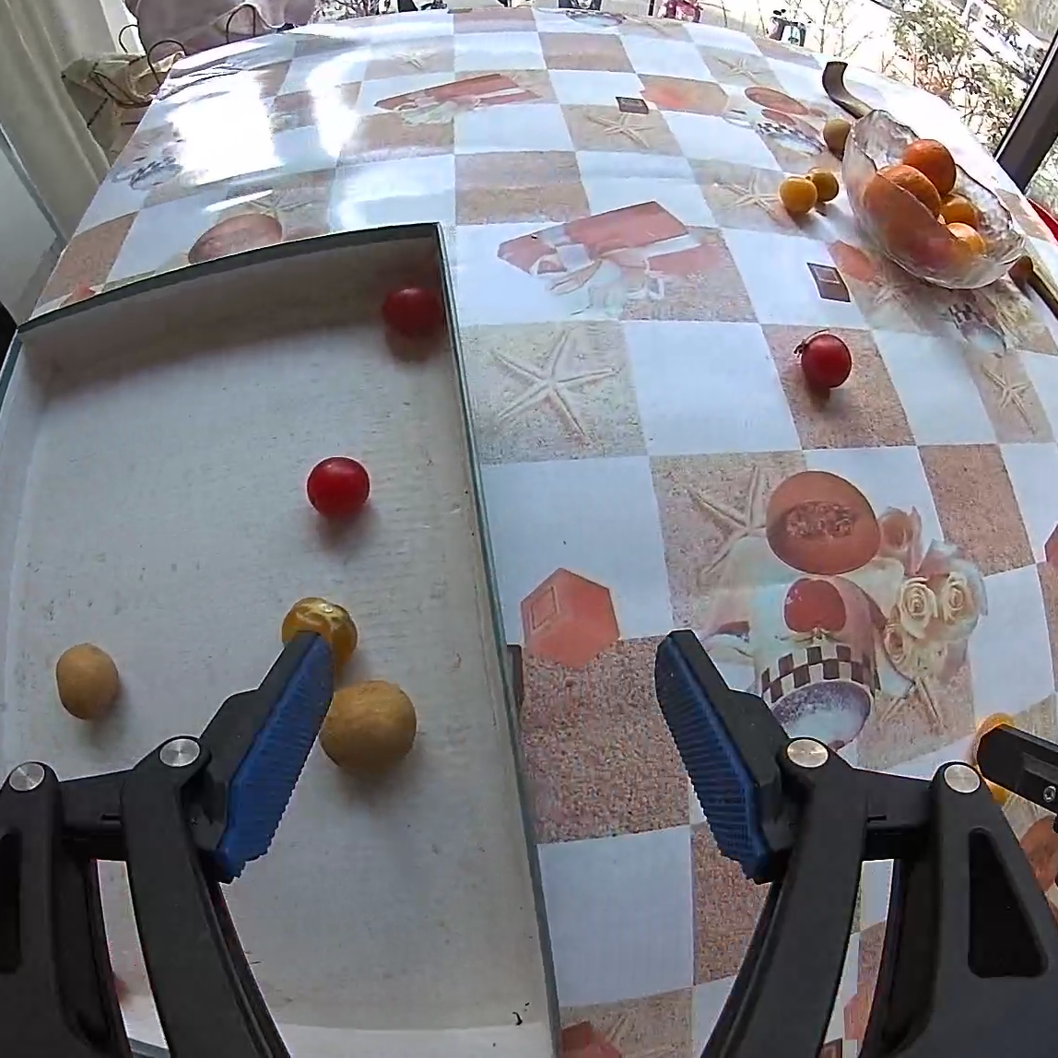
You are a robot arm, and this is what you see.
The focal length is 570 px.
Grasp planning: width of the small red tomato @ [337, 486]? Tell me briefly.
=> It measures about 2.0 centimetres.
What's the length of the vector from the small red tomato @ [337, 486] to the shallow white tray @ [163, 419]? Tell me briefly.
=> roughly 9.6 centimetres
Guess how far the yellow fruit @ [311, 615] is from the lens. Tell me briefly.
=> Somewhere near 15.5 centimetres.
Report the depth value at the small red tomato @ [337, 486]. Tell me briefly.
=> Close to 17.5 centimetres.
